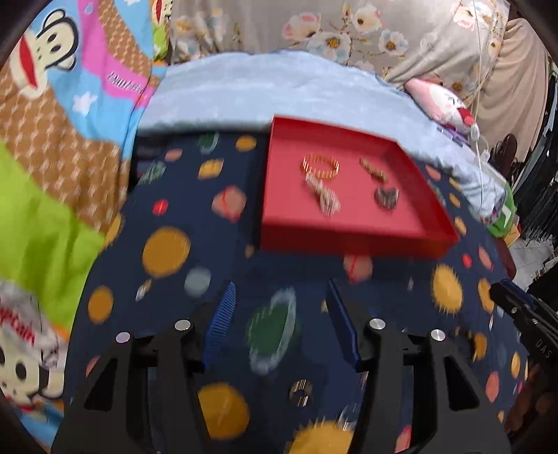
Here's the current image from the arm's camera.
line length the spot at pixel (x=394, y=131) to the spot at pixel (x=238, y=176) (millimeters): 403
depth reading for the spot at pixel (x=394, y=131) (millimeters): 432
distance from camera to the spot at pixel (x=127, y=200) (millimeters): 239
